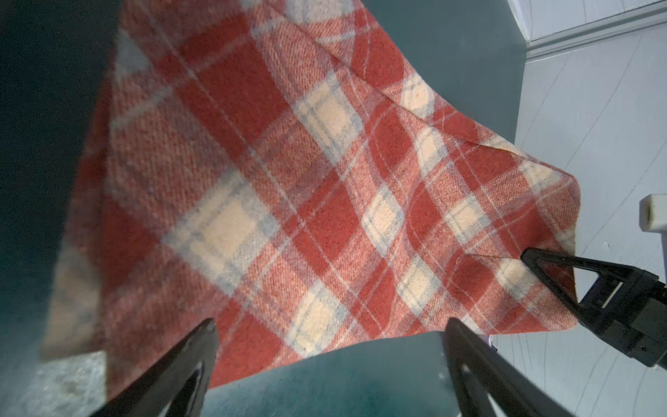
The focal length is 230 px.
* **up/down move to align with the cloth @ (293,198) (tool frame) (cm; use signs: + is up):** +2.1
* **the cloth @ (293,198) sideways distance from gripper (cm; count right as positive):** -2.3
